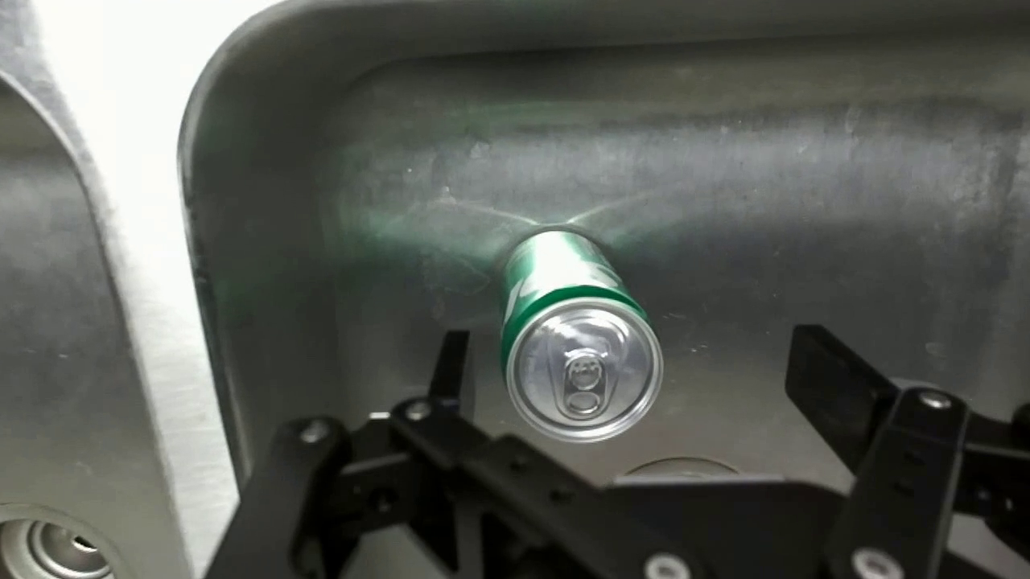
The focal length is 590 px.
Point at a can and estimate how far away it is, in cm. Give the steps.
Position in the image: (581, 351)
Endpoints: (504, 368), (638, 305)
Apparent size = √((638 − 504)² + (368 − 305)²) = 148 px
Real size ≈ 5.1 cm
Distance = focal length × real size ÷ apparent size = 590 × 5.1 ÷ 148 = 20.3 cm
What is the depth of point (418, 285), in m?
0.297
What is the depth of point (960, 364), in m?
0.317
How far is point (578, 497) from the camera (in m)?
0.086
